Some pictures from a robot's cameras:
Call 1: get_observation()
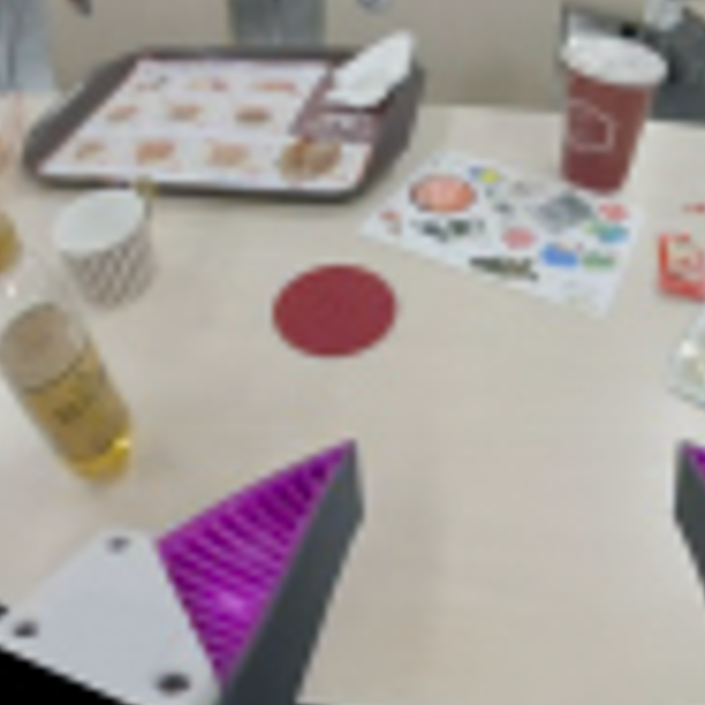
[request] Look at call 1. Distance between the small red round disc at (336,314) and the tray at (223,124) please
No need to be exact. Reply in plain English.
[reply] Best guess: 30 cm.
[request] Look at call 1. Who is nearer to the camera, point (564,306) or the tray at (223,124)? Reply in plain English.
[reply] Point (564,306) is closer.
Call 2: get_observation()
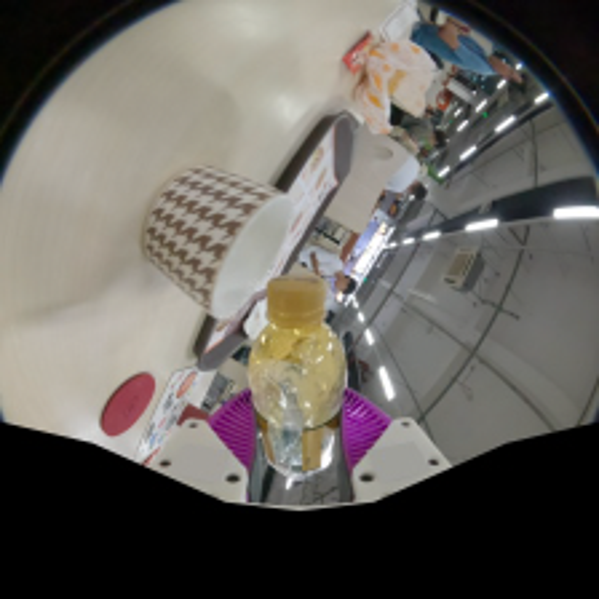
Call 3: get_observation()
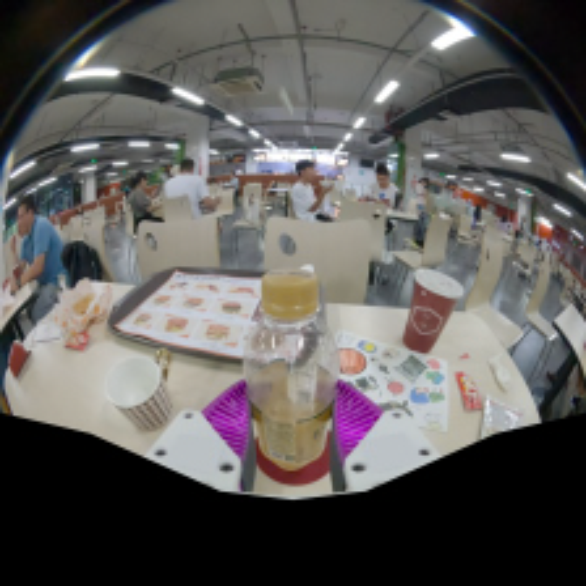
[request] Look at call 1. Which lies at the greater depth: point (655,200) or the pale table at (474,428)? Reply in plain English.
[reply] Point (655,200) lies farther out.
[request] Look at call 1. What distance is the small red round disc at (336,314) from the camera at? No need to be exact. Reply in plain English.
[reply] The depth is 48 cm.
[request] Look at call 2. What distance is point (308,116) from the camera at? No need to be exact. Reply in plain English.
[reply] It's about 18 cm away.
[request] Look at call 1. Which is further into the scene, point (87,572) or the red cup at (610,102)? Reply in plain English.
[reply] The red cup at (610,102) is farther.
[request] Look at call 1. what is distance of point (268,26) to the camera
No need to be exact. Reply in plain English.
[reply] It's about 284 cm away.
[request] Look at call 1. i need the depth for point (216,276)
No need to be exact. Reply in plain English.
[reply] Close to 52 cm.
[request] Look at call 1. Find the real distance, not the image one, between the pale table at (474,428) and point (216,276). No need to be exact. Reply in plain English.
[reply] They're about 24 cm apart.
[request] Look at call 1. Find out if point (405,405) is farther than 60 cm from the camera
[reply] Nope.
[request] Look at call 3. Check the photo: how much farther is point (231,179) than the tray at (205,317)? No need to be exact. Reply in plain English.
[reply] Depth difference is 563 cm.
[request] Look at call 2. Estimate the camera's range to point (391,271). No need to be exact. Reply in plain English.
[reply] It's 746 cm away.
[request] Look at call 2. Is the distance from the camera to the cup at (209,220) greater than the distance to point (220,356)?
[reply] Nope.
